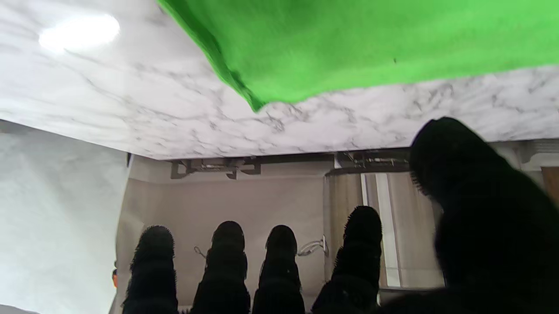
am i right that the spot at (409, 45) is further from camera than the spot at (395, 93)
Yes or no?
no
Is the gap between the camera and the spot at (69, 134) smaller than 30 inches? Yes or no?
yes
what depth is the spot at (109, 201) at
Report lengths in inches.
64.2 inches
which of the spot at (107, 153) and the spot at (285, 14) does the camera see from farther away
the spot at (107, 153)
